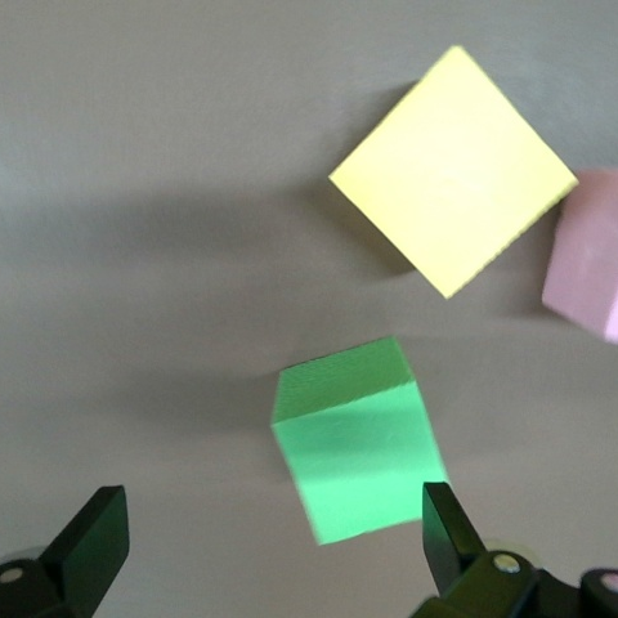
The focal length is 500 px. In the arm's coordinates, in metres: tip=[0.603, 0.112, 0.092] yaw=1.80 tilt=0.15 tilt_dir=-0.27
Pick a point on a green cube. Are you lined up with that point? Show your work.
Green cube: at (352, 428)
Spot straight below the gripper: (286, 438)
Offset right in the picture ≈ 0.027 m
Offset up in the picture ≈ 0.005 m
Picture right, in the arm's axes = (cos(yaw), sin(yaw)) = (cos(1.80), sin(1.80)) = (-0.227, 0.974)
Picture up, in the arm's axes = (-sin(yaw), cos(yaw)) = (-0.974, -0.227)
Move = offset right × picture right + offset up × picture up = 0.027 × (-0.227, 0.974) + 0.005 × (-0.974, -0.227) = (-0.011, 0.025) m
Goal = tip + move = (0.603, 0.112) + (-0.011, 0.025) = (0.592, 0.137) m
Distance to move = √((-0.011)² + 0.025²) = 0.027 m
Lined up (within 0.02 m)? 0.027 ≥ 0.02, so no
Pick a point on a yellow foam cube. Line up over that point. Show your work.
Yellow foam cube: at (452, 177)
Spot straight below the gripper: (286, 438)
Offset right in the picture ≈ 0.060 m
Offset up in the picture ≈ 0.101 m
Picture right, in the arm's axes = (cos(yaw), sin(yaw)) = (cos(1.80), sin(1.80)) = (-0.227, 0.974)
Picture up, in the arm's axes = (-sin(yaw), cos(yaw)) = (-0.974, -0.227)
Move = offset right × picture right + offset up × picture up = 0.060 × (-0.227, 0.974) + 0.101 × (-0.974, -0.227) = (-0.112, 0.036) m
Goal = tip + move = (0.603, 0.112) + (-0.112, 0.036) = (0.491, 0.148) m
Distance to move = √((-0.112)² + 0.036²) = 0.118 m
Lined up before the move (within 0.02 m)? 0.118 ≥ 0.02, so no
